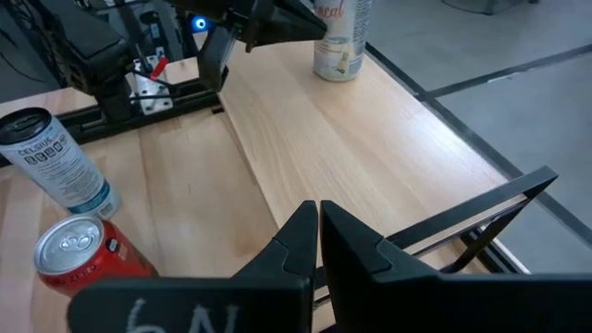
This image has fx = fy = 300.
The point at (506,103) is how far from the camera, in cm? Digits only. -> 185.3
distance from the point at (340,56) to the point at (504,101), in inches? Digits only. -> 79.5
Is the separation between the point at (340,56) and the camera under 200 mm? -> no
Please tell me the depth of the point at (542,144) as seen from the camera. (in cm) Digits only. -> 162.4
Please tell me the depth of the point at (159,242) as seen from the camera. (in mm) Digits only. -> 380
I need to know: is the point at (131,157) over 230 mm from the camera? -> yes
